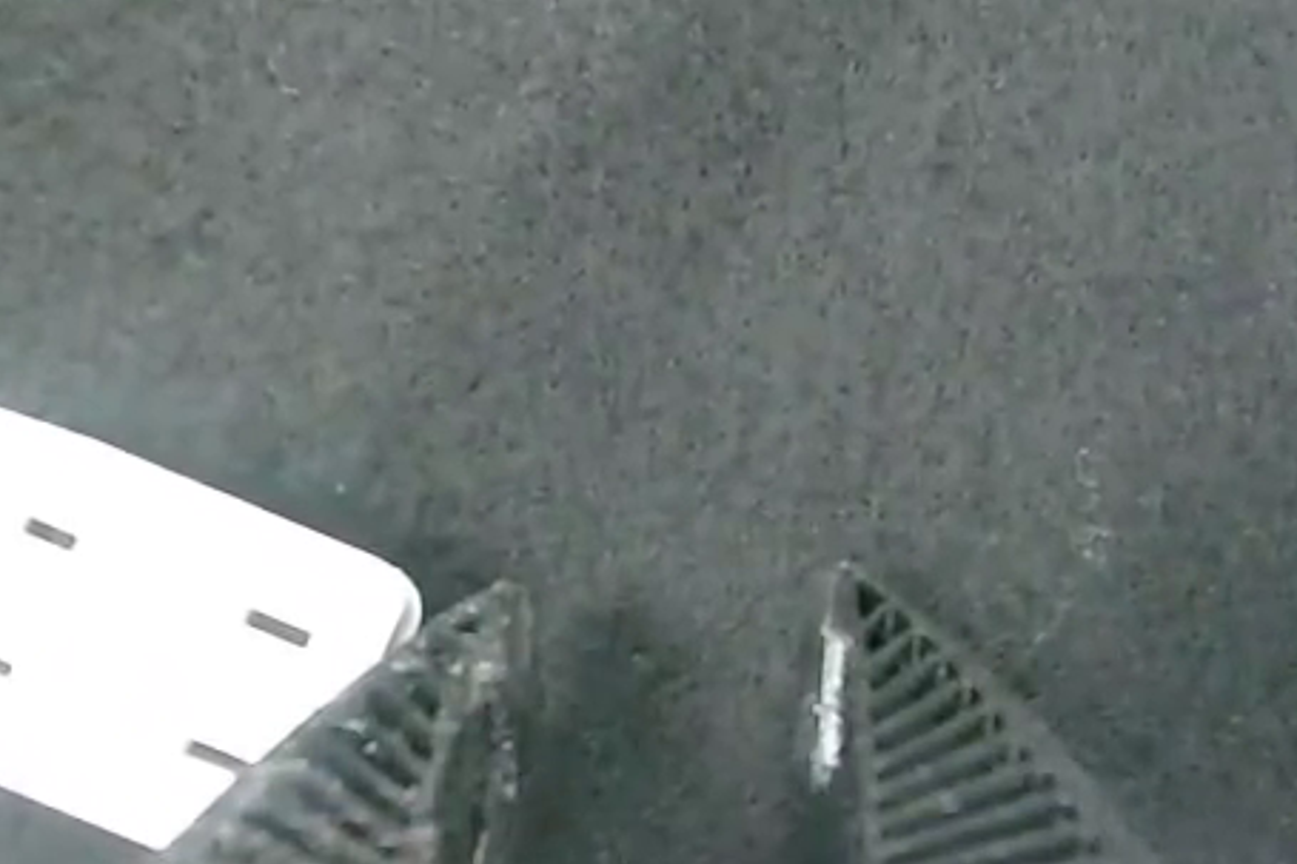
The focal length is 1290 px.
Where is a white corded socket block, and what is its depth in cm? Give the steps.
Pixel: (49, 611)
Opposite edges: (3, 784), (137, 460)
Size in pixels = √((137 - 3)² + (784 - 460)²) = 351 px
Actual size ≈ 3.1 cm
Distance from the camera = focal length · actual size / size in pixels = 1290 · 3.1 / 351 = 11.4 cm
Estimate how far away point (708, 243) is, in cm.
14.6
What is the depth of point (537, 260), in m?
0.14
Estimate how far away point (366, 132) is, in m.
0.14
